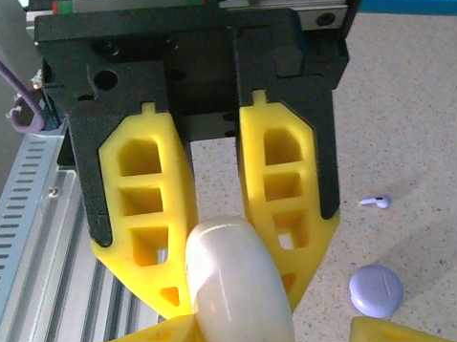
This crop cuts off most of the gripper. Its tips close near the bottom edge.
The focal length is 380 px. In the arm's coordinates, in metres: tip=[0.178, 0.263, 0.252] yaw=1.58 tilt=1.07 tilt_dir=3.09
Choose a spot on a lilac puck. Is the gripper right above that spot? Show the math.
Lilac puck: pixel (376, 289)
Spot straight below the gripper: (277, 335)
Offset right in the image ≈ 0.112 m
Offset up in the image ≈ 0.098 m
Image right, in the arm's axes = (cos(yaw), sin(yaw)) = (cos(1.58), sin(1.58)) = (-0.009, 1.000)
Image up, in the arm's axes = (-sin(yaw), cos(yaw)) = (-1.000, -0.009)
Move = offset right × image right + offset up × image up = 0.112 × (-0.009, 1.000) + 0.098 × (-1.000, -0.009) = (-0.099, 0.111) m
New position = tip + move = (0.178, 0.263) + (-0.099, 0.111) = (0.079, 0.374) m
Length of the move = √((-0.099)² + 0.111²) = 0.149 m
Lined up (within 0.02 m)? 0.149 ≥ 0.02, so no
